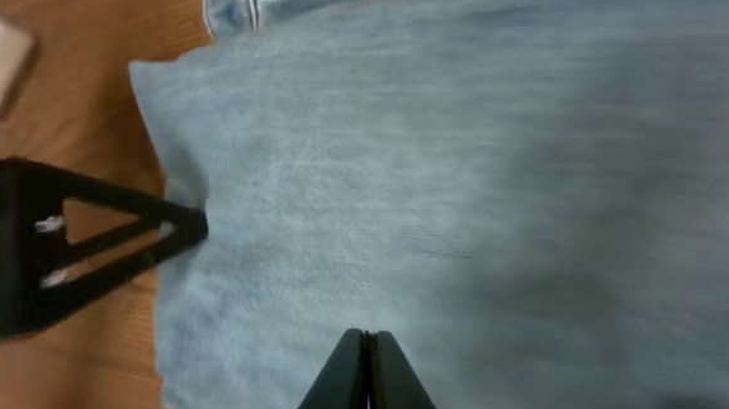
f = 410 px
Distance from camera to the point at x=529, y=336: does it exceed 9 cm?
Yes
